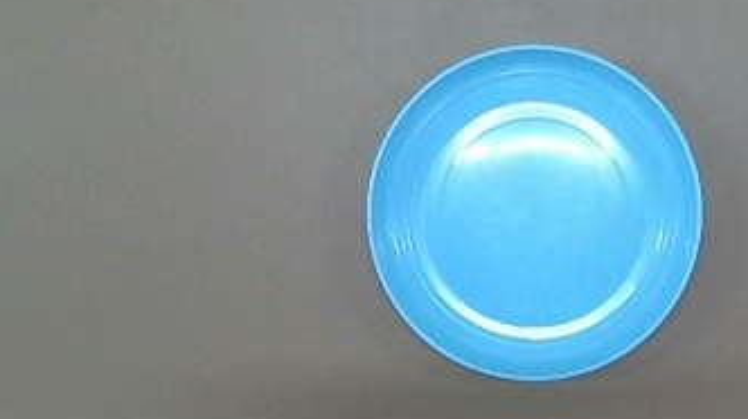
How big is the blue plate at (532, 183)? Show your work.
Actual span ≈ 19.7 cm
Opposite edges: (535, 46), (535, 379)
Span in the image = 379 - 46 = 333 px
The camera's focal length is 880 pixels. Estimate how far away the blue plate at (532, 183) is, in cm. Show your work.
Distance from the camera = focal length · actual span / span in the image = 880 · 19.7 / 333 = 52.1 cm
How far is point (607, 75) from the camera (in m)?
0.508
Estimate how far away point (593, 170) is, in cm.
53.0
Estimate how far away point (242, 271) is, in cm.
54.4
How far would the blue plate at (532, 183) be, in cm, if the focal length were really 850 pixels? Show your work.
Distance from the camera = focal length · actual span / span in the image = 850 · 19.7 / 333 = 50.3 cm
